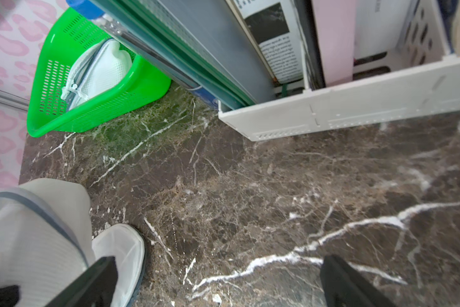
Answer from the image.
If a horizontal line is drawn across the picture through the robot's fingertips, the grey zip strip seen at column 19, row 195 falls above it.
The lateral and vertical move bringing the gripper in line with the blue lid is 9.3 centimeters left and 10.1 centimeters up.
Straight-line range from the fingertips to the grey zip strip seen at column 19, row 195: 23.4 centimeters.
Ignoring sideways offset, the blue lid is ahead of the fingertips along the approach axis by 12.0 centimeters.
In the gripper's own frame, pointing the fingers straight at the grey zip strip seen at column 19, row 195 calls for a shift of 20.1 centimeters left and 5.0 centimeters down.
